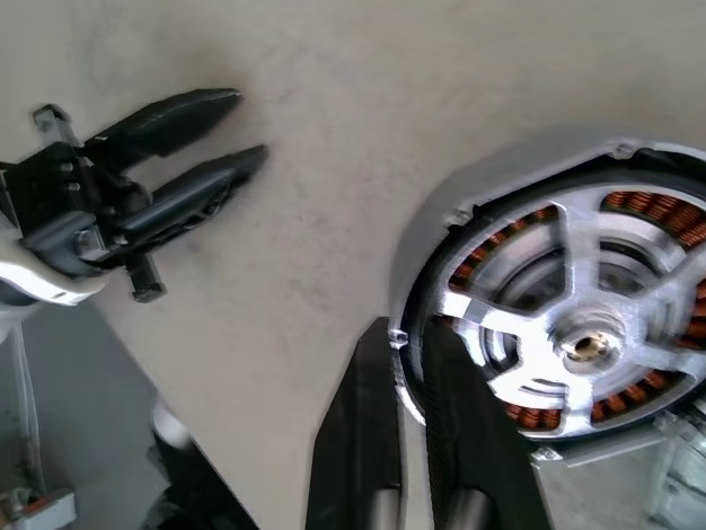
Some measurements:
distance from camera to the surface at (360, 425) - 0.065 m
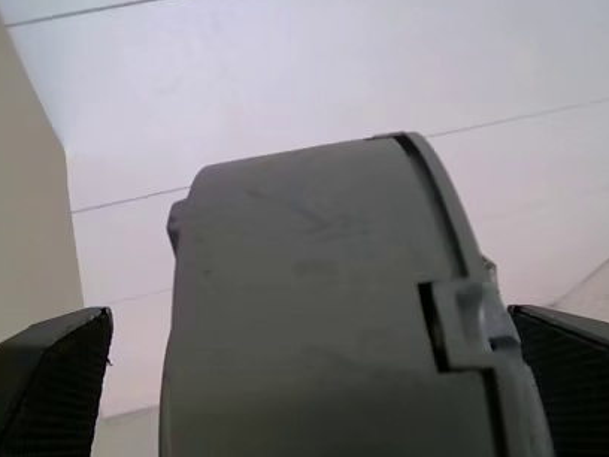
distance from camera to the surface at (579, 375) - 0.083 m
